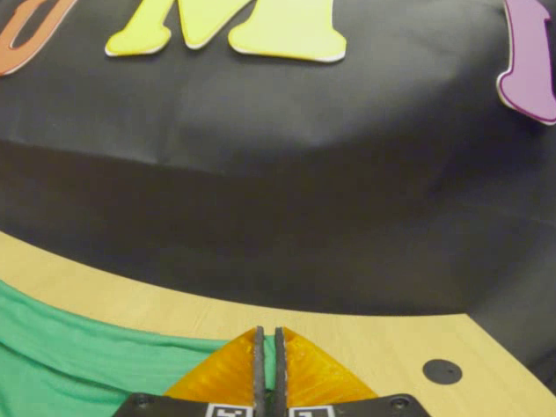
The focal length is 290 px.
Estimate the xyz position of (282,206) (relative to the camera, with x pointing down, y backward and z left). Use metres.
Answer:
(-0.003, -0.331, -0.006)

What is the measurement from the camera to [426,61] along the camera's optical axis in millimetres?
269

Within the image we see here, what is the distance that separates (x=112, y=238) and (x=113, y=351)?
19.6 cm

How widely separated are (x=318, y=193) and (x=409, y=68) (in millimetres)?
214

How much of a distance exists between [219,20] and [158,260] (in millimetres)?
388

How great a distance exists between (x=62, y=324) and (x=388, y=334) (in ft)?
1.322

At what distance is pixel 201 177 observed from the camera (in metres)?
0.322

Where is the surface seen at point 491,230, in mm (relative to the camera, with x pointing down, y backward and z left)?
(38, -324, -313)

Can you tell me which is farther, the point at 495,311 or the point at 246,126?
the point at 495,311

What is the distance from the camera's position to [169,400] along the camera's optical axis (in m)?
0.062

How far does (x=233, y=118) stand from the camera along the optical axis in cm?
30.8

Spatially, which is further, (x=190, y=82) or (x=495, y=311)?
(x=495, y=311)

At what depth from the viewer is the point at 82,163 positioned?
31.6 cm

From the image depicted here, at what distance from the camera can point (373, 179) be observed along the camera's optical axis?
1.038 ft

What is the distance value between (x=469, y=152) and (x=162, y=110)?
395 mm

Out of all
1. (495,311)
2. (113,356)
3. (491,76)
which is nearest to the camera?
(113,356)

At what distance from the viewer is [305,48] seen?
0.291 m

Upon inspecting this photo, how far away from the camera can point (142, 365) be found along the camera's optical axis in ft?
0.652

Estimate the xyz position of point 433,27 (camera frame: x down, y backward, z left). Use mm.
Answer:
(-277, -258, -211)

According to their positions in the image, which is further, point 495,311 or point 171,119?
point 495,311

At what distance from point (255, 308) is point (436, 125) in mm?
360

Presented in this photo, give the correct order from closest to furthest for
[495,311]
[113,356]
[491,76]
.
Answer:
[113,356] → [491,76] → [495,311]

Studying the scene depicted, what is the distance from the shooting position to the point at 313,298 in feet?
1.229
